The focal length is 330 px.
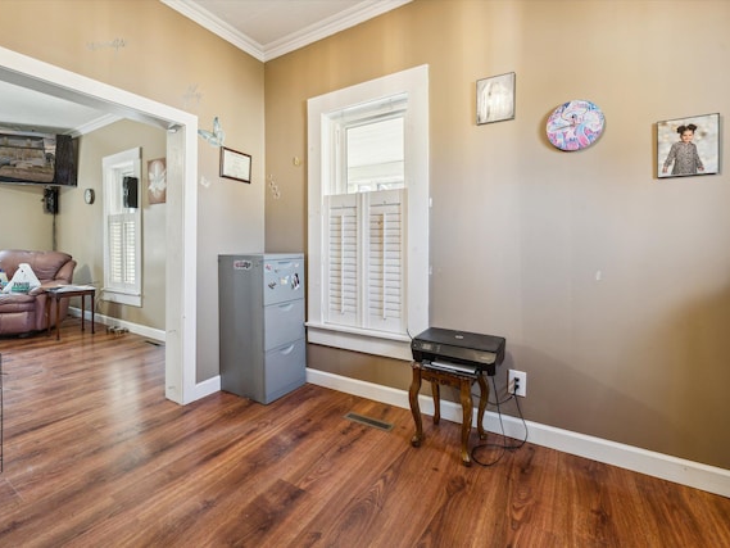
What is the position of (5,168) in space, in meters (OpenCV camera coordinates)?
(-4.99, -1.46, 4.49)

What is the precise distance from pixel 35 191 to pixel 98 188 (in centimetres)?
154

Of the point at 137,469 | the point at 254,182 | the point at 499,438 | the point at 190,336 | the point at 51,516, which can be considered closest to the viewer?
the point at 51,516

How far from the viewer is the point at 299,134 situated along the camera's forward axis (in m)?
2.63

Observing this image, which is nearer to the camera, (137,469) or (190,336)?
(137,469)

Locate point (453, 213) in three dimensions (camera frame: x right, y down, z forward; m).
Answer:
(0.54, -0.37, 2.03)

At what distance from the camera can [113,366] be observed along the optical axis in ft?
9.81

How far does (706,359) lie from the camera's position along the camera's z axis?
1.52 metres

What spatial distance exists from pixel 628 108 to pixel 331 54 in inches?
76.2

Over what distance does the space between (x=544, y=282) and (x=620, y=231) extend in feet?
1.36

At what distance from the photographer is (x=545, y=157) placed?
1782mm

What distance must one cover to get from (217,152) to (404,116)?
4.58ft

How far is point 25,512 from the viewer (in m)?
1.33

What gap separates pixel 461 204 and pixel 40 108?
17.1 ft

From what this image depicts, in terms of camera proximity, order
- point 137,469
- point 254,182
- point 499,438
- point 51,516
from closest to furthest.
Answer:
point 51,516, point 137,469, point 499,438, point 254,182

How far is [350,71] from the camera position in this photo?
2.37 metres

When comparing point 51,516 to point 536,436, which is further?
point 536,436

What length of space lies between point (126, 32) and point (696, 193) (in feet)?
10.2

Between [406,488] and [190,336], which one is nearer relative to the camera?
[406,488]

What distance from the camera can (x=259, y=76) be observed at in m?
2.77

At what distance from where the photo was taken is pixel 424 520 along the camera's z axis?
4.40 ft

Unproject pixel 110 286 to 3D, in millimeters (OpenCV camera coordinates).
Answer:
(-3421, 174, 4375)

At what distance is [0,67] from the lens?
1.45 meters
